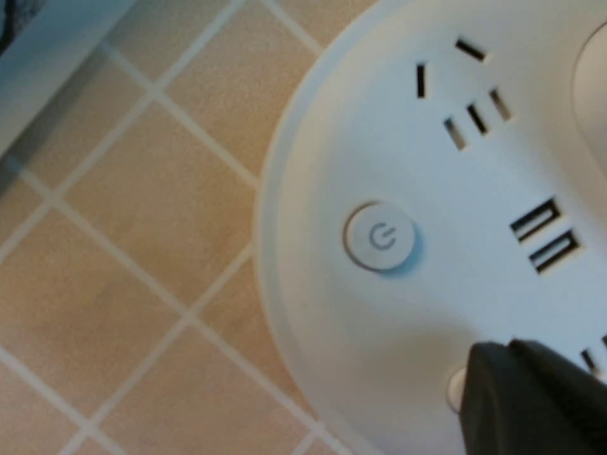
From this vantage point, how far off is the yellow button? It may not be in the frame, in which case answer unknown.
unknown
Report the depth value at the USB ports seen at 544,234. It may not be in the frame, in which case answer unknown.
13.6 centimetres
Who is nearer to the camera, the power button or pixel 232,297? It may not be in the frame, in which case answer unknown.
the power button
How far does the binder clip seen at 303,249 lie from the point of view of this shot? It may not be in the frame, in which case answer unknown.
unknown
